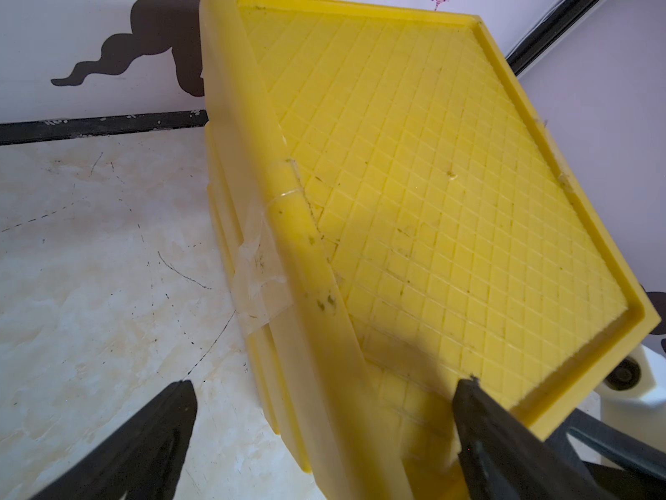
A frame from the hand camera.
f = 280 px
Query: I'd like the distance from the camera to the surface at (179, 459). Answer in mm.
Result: 88 millimeters
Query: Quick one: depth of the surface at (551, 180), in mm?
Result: 163 millimeters
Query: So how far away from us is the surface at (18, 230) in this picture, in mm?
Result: 232 millimeters
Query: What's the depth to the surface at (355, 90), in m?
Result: 0.131 meters
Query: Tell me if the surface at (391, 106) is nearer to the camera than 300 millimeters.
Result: yes
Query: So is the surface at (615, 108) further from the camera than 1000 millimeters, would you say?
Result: no
